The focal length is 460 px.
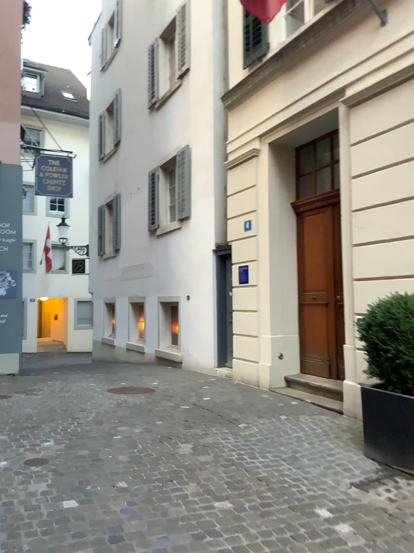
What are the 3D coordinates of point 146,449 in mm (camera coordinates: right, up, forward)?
(-509, -1528, 3932)

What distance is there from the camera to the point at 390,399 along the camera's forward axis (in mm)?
3674

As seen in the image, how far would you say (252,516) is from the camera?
2830mm

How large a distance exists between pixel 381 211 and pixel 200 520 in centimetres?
345

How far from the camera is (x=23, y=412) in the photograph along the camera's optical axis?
497cm

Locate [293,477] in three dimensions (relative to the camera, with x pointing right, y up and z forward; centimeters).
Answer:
(66, -156, 347)

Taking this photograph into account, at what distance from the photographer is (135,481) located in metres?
3.23

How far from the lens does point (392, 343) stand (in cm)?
371

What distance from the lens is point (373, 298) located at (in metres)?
4.82

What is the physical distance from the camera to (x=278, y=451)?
13.2 ft

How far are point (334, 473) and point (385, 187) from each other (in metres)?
2.79

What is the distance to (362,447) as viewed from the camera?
163 inches

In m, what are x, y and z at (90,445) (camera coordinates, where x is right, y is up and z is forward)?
(-0.99, -1.50, 3.94)

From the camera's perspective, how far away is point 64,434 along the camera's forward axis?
4.20 metres
